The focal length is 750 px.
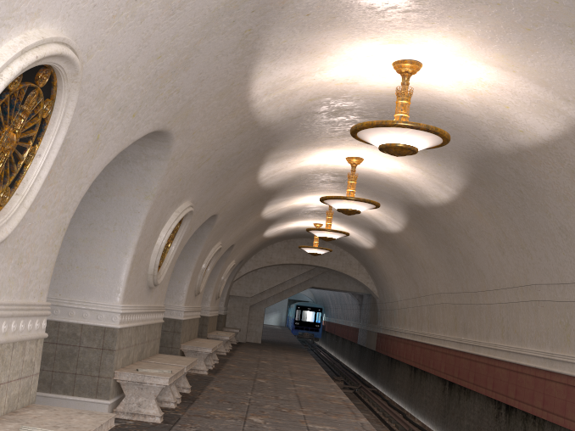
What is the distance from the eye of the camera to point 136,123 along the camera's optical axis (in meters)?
5.87

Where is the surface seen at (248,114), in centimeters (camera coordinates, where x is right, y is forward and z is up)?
(-43, 836, 111)

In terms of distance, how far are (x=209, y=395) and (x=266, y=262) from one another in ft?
52.0

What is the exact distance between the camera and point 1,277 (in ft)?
14.5

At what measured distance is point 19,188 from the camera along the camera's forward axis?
4.26m

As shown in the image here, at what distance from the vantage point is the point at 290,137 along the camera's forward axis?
1051 centimetres

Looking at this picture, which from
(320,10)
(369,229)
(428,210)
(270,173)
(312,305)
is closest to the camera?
(320,10)

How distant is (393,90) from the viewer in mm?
8717

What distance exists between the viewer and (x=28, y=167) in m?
4.30

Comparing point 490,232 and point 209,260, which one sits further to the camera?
point 209,260

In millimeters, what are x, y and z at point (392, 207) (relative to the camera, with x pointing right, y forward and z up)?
(2194, 15879, 163)

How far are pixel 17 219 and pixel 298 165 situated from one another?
8.79m

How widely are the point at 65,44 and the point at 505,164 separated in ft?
22.8

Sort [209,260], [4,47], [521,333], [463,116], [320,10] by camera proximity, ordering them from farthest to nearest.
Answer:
1. [209,260]
2. [521,333]
3. [463,116]
4. [320,10]
5. [4,47]

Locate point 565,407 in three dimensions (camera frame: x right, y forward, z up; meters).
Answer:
(3.63, 9.81, -2.51)

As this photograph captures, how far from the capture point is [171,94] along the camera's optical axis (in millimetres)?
6080

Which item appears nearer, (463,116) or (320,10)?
(320,10)

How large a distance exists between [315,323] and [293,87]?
151ft

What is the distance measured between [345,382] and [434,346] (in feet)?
37.6

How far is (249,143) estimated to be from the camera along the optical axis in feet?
31.9

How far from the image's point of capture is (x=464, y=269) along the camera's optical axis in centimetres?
1454

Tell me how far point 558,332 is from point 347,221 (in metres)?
10.3
